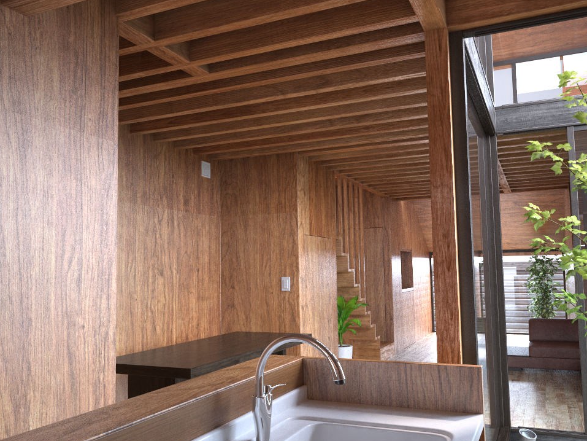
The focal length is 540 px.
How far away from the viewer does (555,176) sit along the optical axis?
6.67 metres

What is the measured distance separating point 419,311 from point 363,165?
4.73 meters

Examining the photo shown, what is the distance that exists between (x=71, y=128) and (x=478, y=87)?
2283 millimetres

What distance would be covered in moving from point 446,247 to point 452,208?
0.17 m

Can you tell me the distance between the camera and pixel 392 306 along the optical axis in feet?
25.9

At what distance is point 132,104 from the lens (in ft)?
11.4

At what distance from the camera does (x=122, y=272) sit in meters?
4.02

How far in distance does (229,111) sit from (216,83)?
0.62 metres

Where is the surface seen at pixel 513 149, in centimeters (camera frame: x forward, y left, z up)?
(506, -205, 66)

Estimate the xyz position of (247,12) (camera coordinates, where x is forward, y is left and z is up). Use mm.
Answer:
(2343, 197, 890)

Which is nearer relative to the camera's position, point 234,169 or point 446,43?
point 446,43

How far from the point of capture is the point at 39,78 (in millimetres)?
1909

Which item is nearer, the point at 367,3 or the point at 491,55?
the point at 367,3

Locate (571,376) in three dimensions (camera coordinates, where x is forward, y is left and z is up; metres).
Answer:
(6.03, -3.10, -1.74)

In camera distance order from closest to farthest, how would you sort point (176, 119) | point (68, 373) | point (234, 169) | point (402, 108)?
point (68, 373) → point (402, 108) → point (176, 119) → point (234, 169)

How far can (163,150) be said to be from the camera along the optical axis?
4547mm

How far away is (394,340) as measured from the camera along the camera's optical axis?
7.87 meters

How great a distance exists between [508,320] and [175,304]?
7466mm

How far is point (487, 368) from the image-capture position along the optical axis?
11.4ft

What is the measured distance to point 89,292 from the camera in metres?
2.06

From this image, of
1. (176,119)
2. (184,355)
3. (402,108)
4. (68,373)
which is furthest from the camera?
(176,119)

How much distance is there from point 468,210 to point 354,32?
951mm

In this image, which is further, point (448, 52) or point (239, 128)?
point (239, 128)
